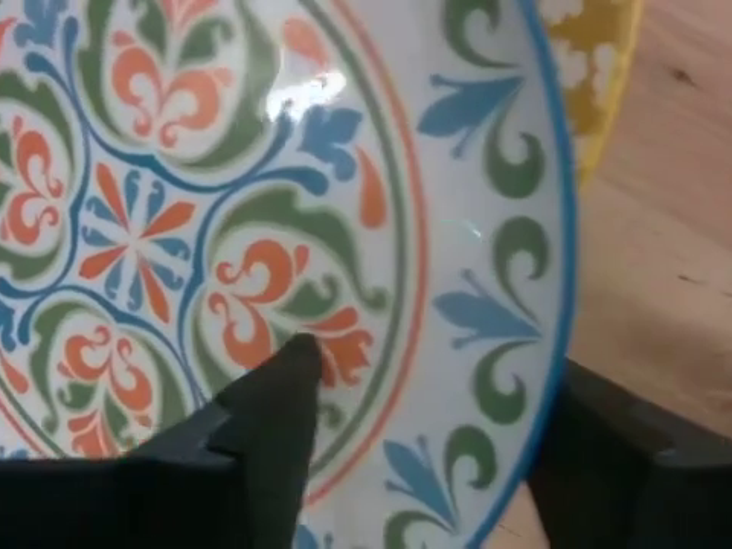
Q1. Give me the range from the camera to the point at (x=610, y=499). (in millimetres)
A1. 65 mm.

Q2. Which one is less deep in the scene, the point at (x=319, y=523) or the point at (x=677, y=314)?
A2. The point at (x=319, y=523).

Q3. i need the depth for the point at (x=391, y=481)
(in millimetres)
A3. 95 mm.

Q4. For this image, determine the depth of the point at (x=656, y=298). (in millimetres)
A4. 138 mm.

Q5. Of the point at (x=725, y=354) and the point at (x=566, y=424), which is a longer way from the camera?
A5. The point at (x=725, y=354).

